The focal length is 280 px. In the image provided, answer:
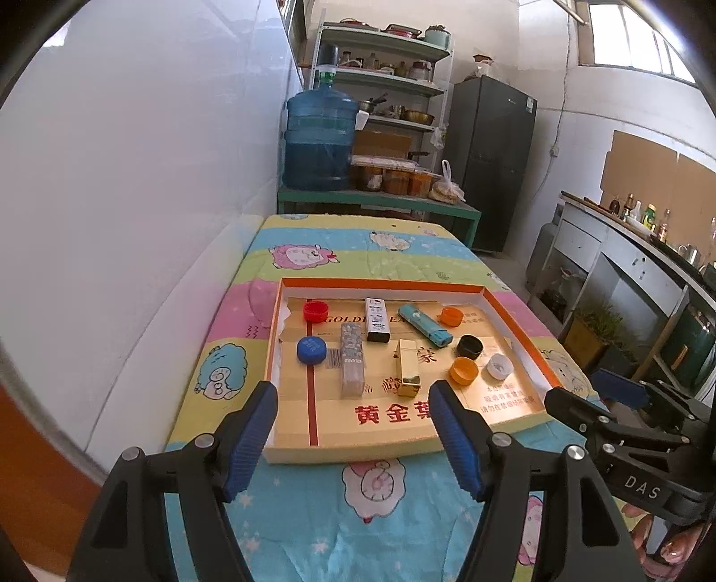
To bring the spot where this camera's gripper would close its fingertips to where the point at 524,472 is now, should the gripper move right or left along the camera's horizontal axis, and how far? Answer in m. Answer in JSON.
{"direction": "right", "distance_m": 0.047}

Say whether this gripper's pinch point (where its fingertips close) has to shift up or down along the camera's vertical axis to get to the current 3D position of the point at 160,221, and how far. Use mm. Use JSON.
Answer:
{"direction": "up", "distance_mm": 112}

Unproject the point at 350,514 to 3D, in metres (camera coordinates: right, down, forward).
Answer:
(-0.003, 0.141, 0.156)

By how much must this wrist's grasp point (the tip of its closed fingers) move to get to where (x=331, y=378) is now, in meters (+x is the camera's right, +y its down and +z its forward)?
(-0.022, 0.028, 0.126)

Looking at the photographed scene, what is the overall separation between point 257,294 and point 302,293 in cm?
6.4

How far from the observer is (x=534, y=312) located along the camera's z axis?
1401mm

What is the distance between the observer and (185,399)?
211 mm

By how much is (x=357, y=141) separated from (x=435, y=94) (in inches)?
55.09

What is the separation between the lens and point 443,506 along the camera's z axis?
163 mm

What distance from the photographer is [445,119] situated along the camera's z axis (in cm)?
167.6

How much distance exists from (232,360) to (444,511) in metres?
0.24

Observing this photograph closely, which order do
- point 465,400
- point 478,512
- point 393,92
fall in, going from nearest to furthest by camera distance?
1. point 478,512
2. point 465,400
3. point 393,92

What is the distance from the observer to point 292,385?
24.5 cm

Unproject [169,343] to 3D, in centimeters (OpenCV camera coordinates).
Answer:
(-16.7, 2.8, 20.7)

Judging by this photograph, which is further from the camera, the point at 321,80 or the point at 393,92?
the point at 393,92

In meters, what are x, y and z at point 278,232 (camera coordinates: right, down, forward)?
(-0.167, -0.177, 0.571)

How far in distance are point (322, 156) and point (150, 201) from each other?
86.9 centimetres

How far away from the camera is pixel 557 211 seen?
4.514ft

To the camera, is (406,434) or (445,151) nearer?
(406,434)

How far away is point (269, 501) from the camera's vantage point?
15.4cm

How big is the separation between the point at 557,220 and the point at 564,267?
1.331 feet

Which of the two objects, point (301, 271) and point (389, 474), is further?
point (301, 271)

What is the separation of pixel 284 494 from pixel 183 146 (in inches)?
12.35

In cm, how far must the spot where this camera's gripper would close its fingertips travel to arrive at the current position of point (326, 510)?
10.8

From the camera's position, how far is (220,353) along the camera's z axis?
265 mm

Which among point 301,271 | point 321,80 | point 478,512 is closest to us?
point 478,512

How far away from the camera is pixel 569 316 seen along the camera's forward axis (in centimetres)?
110.8
